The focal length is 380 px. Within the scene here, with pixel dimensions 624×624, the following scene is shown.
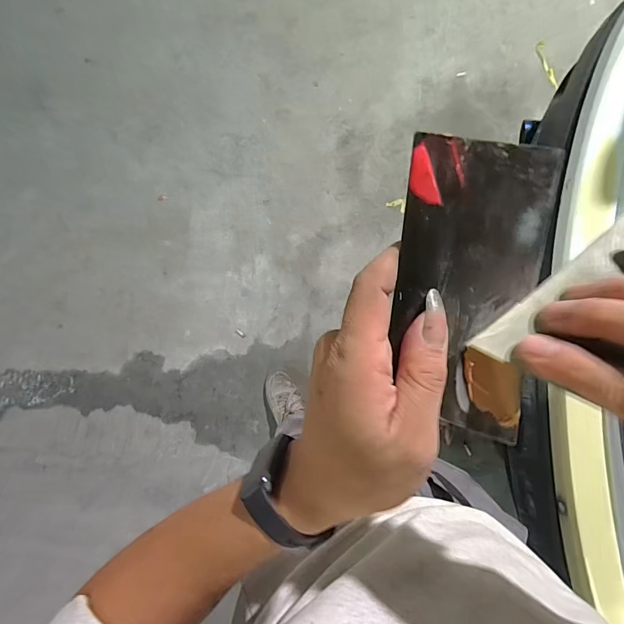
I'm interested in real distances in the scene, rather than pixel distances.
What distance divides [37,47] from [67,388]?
119.5 centimetres

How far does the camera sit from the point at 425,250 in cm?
17.8

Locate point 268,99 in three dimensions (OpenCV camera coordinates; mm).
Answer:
(-166, -807, 1437)

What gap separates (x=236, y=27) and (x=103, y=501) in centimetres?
165.4

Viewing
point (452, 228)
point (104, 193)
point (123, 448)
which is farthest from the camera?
point (104, 193)

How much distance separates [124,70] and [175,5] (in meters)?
0.28

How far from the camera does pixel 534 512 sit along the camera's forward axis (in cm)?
79.7

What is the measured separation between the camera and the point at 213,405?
1.25 m

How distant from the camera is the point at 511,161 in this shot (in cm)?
17.5

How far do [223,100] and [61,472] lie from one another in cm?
136.5

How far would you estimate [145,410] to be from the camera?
1.23 meters

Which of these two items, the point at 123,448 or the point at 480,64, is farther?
the point at 480,64

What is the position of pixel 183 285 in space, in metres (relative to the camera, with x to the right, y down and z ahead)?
(-0.441, -0.090, 1.300)

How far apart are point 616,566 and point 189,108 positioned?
1715mm

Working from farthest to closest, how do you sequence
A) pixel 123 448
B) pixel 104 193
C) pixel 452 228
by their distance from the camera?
1. pixel 104 193
2. pixel 123 448
3. pixel 452 228

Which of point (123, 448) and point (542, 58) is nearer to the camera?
point (123, 448)

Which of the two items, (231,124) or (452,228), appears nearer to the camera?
(452,228)

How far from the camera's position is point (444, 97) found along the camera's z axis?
1.36 m

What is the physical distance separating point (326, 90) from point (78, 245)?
1032 millimetres

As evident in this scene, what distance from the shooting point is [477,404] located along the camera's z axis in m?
0.20

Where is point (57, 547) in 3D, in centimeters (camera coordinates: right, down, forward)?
(-77.4, 71.8, 115.4)

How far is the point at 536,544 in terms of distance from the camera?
78.8 centimetres

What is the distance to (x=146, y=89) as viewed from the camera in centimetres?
136.5
